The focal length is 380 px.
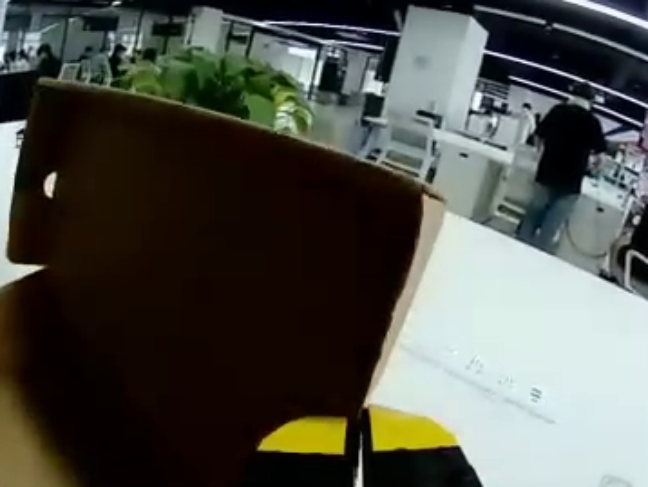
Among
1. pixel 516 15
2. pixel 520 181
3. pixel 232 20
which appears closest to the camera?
pixel 520 181

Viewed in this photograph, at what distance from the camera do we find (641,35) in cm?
280.8

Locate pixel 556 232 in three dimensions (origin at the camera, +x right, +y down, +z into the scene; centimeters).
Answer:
(168.6, -8.0, 240.9)

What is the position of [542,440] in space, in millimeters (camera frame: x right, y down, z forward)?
(219, 205, 306)

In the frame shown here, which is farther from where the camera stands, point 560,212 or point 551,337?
point 560,212

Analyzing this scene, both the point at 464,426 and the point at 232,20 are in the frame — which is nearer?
the point at 464,426

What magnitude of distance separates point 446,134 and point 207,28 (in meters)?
4.67

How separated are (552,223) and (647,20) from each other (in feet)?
9.15

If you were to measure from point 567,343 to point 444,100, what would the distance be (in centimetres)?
494.3

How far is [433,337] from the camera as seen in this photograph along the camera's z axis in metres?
0.46

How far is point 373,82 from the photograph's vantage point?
5332 mm

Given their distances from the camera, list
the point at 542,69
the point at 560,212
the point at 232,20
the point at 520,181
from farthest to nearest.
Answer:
the point at 232,20
the point at 542,69
the point at 520,181
the point at 560,212

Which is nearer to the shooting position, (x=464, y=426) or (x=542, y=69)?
(x=464, y=426)

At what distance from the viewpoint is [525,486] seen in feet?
0.83

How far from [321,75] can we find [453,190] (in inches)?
137.02

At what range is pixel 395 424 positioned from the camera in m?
0.10

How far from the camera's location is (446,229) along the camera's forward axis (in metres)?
0.86

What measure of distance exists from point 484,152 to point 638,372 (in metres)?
2.68

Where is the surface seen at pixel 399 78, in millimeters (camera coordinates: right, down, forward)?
(1036, -2355, 5005)

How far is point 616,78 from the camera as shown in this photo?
402.0 centimetres

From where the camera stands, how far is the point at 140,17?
16.932ft

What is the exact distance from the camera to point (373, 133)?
369.1 centimetres

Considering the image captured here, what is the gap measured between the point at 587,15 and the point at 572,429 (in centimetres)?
495.0
